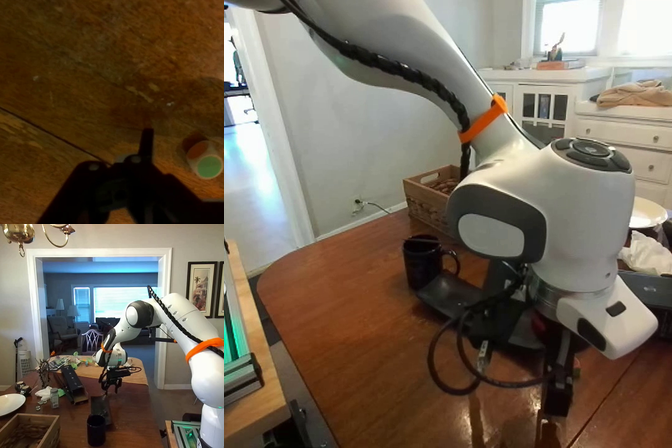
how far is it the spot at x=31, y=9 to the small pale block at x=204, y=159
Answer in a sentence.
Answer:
The segment joining the spot at x=31, y=9 and the small pale block at x=204, y=159 has a length of 141 mm.
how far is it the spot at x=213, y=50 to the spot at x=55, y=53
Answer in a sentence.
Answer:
The segment joining the spot at x=213, y=50 and the spot at x=55, y=53 has a length of 98 mm.
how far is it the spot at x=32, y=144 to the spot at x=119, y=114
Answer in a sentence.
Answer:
The segment joining the spot at x=32, y=144 and the spot at x=119, y=114 has a length of 63 mm.
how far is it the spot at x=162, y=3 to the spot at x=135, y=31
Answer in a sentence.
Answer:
The segment joining the spot at x=162, y=3 and the spot at x=135, y=31 has a length of 22 mm.
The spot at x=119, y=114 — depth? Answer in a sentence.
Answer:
As far as I can tell, the spot at x=119, y=114 is 174 mm from the camera.
